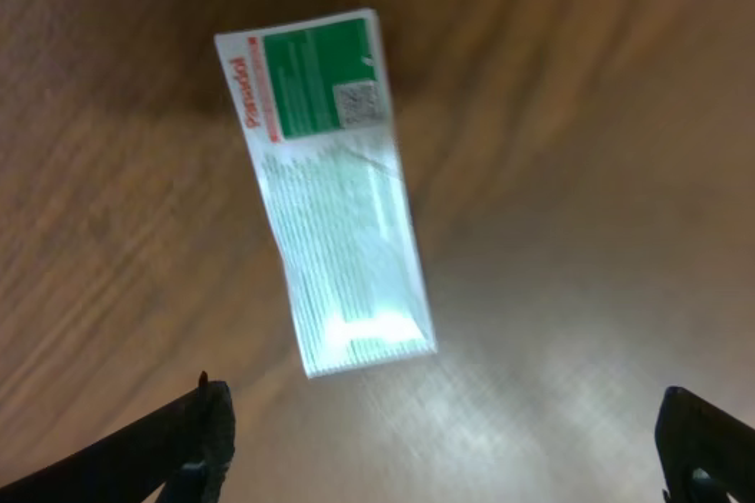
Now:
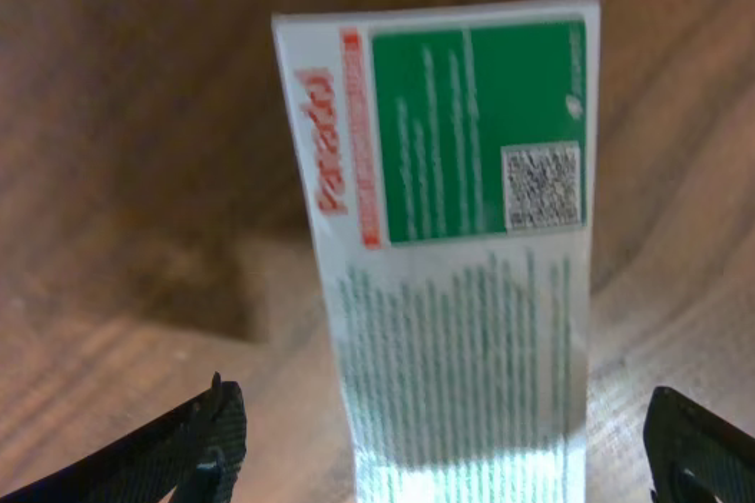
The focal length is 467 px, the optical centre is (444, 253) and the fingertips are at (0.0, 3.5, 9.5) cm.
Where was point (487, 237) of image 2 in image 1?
[334, 131]
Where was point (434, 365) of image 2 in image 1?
[316, 204]
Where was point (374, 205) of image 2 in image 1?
[273, 120]
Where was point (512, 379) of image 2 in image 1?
[360, 208]
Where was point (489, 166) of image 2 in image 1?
[328, 95]
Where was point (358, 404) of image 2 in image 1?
[281, 232]
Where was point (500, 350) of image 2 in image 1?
[350, 192]
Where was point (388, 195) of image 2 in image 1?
[280, 114]
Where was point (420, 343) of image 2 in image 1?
[307, 191]
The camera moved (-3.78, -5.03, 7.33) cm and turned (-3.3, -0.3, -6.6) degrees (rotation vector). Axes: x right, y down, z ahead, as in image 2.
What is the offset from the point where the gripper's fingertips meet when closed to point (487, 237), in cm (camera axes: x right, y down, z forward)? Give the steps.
In image 1: (334, 131)
Lens distortion: small
With the camera's turn undone = (334, 131) rotated by (3.3, 0.3, 6.6) degrees = (351, 90)
Parallax in y = 90 - 237 = -147 px
Pixels from centre = 90 - 253 = -163 px
Depth = (focal length · move down - pixels from centre · move ahead) / parallax = (467 · (-5.03) - (-163) · 7.33) / (-147) = (-2349.01 - (-1194.79)) / (-147) = -1154.22 / (-147) = 7.9 cm
Right of the camera = (x - centre x) · depth / focal length = (487 - 444) · 7.9 / 467 = 0.7 cm
Down from the camera = (y - centre y) · depth / focal length = (237 - 253) · 7.9 / 467 = -0.3 cm
Offset = (right, down, depth) - fingertips = (0.7, -0.3, 7.9) - (0.0, 3.5, 9.5) = (0.7, -3.8, -1.6) cm
If I closed now, would that point be between the fingertips? no
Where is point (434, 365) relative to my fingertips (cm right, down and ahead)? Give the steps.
In image 1: (316, 204)
Lens distortion: small
With the camera's turn undone = (316, 204) rotated by (3.3, 0.3, 6.6) degrees = (326, 162)
Parallax in y = 162 - 365 = -203 px
Pixels from centre = 162 - 253 = -91 px
Depth = (focal length · move down - pixels from centre · move ahead) / parallax = (467 · (-5.03) - (-91) · 7.33) / (-203) = (-2349.01 - (-667.03)) / (-203) = -1681.98 / (-203) = 8.3 cm
Right of the camera = (x - centre x) · depth / focal length = (434 - 444) · 8.3 / 467 = -0.2 cm
Down from the camera = (y - centre y) · depth / focal length = (365 - 253) · 8.3 / 467 = 2.0 cm
Offset = (right, down, depth) - fingertips = (-0.2, 2.0, 8.3) - (0.0, 3.5, 9.5) = (-0.2, -1.5, -1.2) cm
If I closed now, would that point be between the fingertips? no
